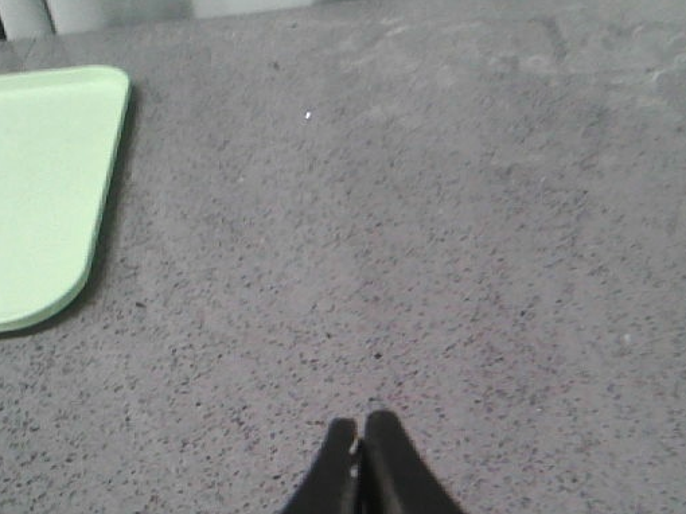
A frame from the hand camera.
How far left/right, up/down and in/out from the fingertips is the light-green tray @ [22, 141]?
0.231 m left; 0.003 m up; 0.354 m forward.
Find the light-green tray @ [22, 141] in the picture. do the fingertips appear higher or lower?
Lower.
